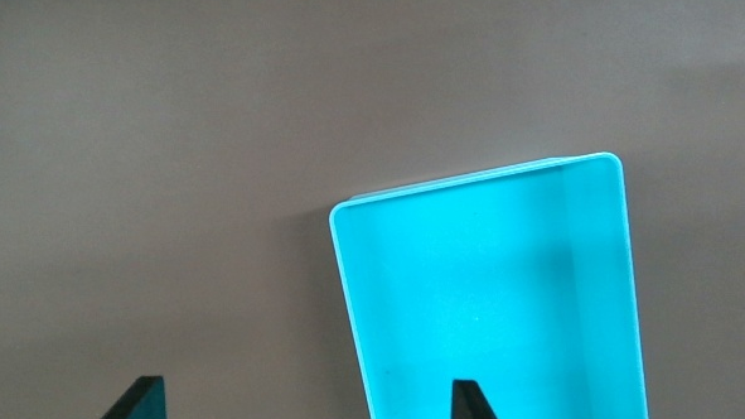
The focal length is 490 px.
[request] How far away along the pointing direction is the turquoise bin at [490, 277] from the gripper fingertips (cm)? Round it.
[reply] 34
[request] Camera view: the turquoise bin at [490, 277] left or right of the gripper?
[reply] right
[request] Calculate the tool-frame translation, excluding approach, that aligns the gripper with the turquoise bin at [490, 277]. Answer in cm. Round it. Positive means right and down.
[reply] (17, 5)
